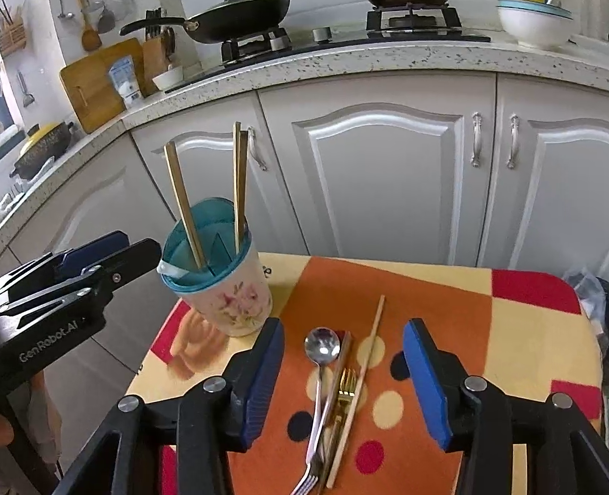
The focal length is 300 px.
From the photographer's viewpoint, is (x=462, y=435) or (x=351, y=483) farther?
(x=351, y=483)

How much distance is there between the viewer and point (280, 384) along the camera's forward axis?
0.318m

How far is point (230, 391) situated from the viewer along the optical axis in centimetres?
8.0

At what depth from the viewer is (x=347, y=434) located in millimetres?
252

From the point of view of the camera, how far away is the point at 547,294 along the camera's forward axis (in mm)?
287

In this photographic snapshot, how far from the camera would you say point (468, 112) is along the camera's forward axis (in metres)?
0.423

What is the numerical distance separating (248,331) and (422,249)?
0.478 metres

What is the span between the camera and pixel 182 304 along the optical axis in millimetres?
455

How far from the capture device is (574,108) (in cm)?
31.9

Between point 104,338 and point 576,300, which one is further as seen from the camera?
point 104,338

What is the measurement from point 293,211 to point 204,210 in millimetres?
376

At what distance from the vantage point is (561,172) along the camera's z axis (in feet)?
1.347

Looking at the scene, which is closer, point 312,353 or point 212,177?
point 312,353

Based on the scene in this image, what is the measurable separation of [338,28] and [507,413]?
3.623 feet

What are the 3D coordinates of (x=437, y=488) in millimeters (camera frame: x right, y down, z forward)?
(112, 220, 189)

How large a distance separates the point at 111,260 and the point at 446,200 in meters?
0.588

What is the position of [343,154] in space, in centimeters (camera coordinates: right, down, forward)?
(7.6, -18.5, 57.6)
